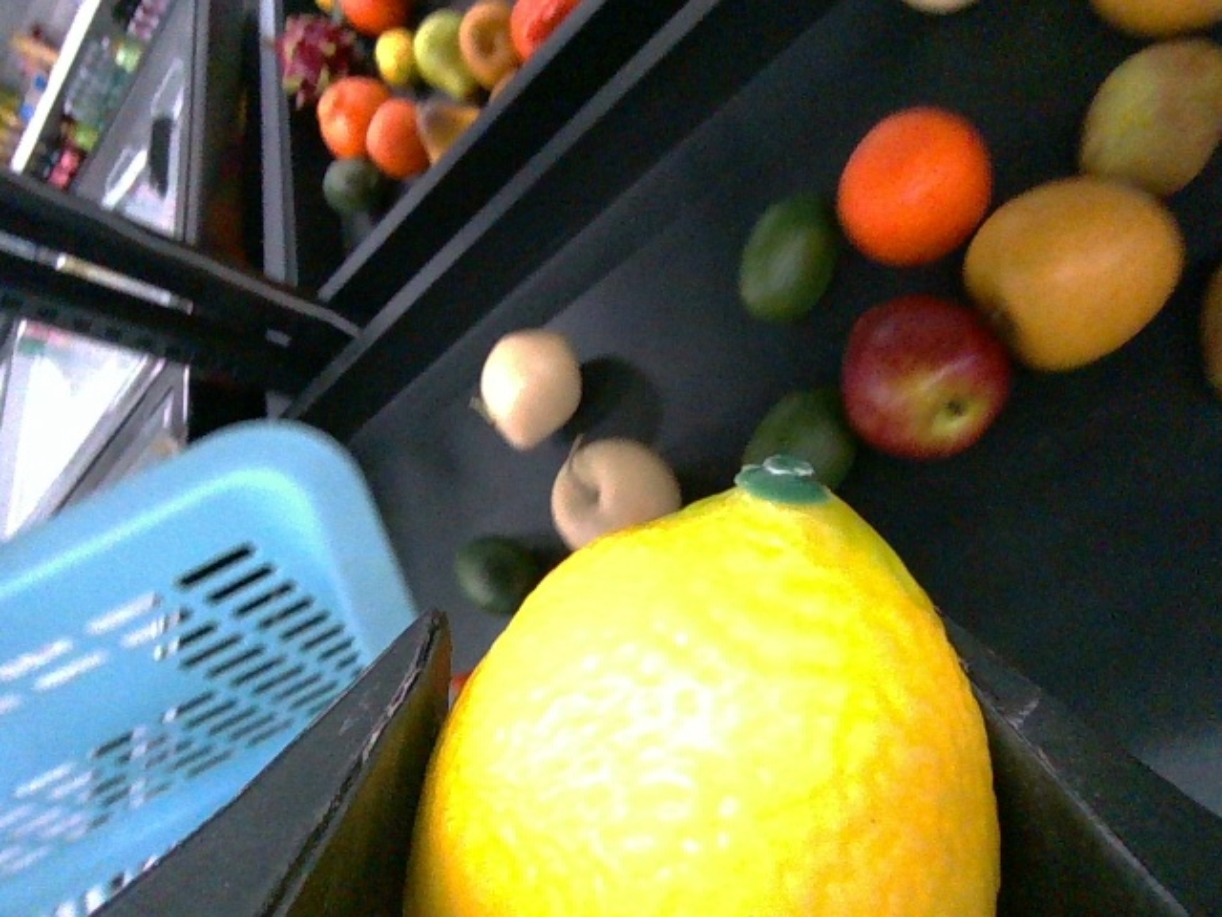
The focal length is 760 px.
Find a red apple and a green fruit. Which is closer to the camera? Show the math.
Red apple: pixel (925, 371), depth ≈ 36.6 cm
Green fruit: pixel (787, 253), depth ≈ 45.6 cm
Comparison: 36.6 < 45.6
Closer: red apple
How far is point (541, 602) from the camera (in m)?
0.079
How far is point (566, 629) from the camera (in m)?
0.073
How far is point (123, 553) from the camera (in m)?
0.209
